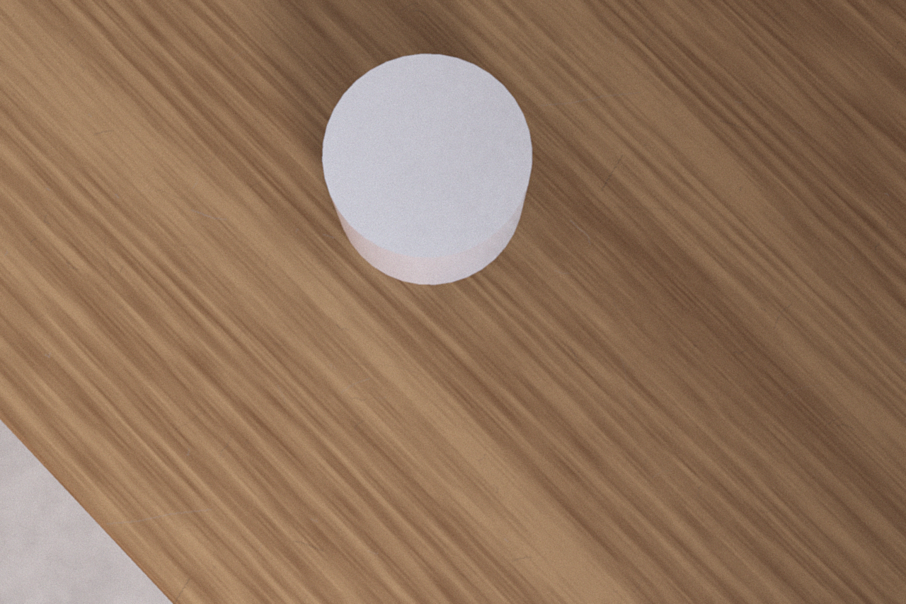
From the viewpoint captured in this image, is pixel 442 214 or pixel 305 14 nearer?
pixel 442 214

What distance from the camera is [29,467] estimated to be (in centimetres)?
127.0

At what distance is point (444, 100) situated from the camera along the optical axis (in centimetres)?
34.9

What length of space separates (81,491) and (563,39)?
0.19 m

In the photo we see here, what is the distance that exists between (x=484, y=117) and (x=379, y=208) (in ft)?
0.12

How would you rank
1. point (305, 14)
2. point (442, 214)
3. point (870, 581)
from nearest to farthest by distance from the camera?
point (442, 214) < point (870, 581) < point (305, 14)

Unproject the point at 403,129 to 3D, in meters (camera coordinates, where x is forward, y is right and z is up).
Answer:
(0.347, -0.013, 0.045)

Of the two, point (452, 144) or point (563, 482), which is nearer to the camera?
point (452, 144)

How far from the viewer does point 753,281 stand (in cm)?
38.4

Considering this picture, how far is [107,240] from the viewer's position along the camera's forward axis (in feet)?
1.26

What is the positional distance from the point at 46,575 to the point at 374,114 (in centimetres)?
102.3

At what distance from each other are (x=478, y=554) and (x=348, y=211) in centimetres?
10.3

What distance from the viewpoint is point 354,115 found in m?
0.35

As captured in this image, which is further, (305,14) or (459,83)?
(305,14)

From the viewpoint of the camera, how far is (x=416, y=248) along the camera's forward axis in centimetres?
34.3

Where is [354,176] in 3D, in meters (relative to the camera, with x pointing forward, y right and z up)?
(0.345, -0.025, 0.032)

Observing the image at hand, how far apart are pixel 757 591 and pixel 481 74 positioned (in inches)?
6.34

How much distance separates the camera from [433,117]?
34.8 centimetres

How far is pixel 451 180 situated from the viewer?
34.5cm

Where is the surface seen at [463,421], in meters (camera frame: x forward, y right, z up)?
(0.378, 0.003, -0.034)

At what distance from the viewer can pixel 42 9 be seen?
0.40 meters

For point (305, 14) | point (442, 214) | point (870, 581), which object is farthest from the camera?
point (305, 14)
